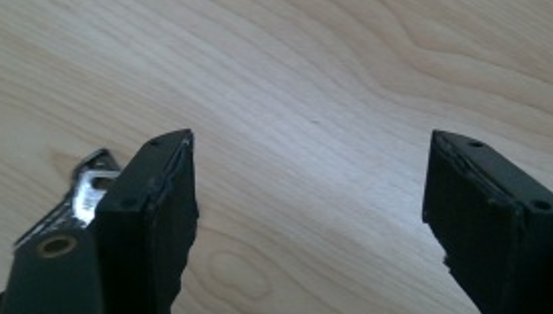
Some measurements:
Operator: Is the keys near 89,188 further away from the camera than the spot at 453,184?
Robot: Yes.
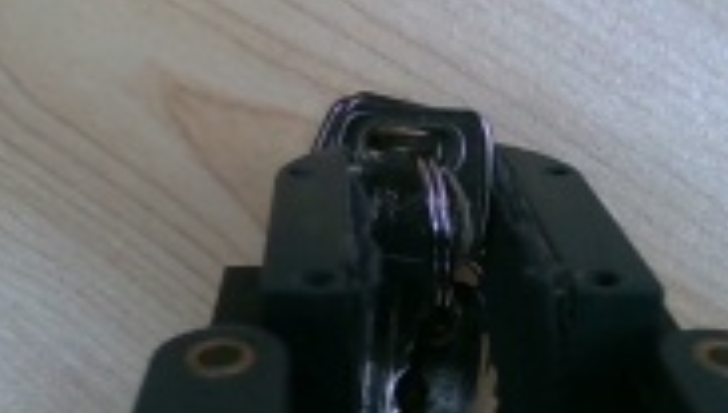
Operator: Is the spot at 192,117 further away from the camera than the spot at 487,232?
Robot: Yes.
